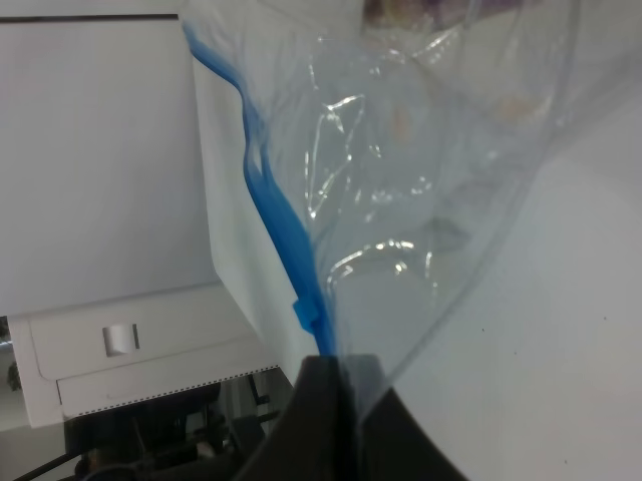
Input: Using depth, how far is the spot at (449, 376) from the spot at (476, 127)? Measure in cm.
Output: Roughly 13.4 cm
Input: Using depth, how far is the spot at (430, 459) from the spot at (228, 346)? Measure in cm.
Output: Roughly 117.5 cm
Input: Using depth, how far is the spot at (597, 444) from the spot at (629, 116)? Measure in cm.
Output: Roughly 12.5 cm
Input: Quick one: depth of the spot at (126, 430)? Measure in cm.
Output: Roughly 231.0 cm
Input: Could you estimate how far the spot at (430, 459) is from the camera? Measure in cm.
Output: Roughly 8.2 cm
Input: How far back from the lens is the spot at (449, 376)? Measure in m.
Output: Roughly 0.325 m
